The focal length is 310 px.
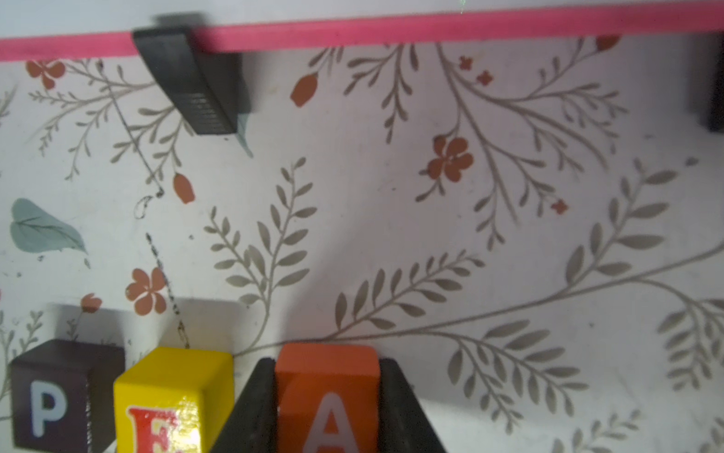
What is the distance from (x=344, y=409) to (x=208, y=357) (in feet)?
0.160

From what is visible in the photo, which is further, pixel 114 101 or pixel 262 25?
pixel 114 101

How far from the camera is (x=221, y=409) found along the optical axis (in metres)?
0.097

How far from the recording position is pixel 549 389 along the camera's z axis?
103mm

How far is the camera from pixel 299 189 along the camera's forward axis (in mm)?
97

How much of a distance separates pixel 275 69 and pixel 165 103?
0.127 feet

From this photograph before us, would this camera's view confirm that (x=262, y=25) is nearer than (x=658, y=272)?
Yes

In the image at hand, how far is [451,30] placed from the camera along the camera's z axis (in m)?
0.069

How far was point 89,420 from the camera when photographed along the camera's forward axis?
94mm

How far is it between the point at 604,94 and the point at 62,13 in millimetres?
141

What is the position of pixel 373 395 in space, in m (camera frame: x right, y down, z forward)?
(0.002, 0.041, 0.086)

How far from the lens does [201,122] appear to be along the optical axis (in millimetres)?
81

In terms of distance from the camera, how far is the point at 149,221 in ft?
0.325

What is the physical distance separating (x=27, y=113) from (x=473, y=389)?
17.4 centimetres

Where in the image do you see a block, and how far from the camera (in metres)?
(327, 421), 0.086 metres

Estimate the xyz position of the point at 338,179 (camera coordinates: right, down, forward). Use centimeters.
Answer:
(-0.8, -1.4, 9.6)

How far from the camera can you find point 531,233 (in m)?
0.097
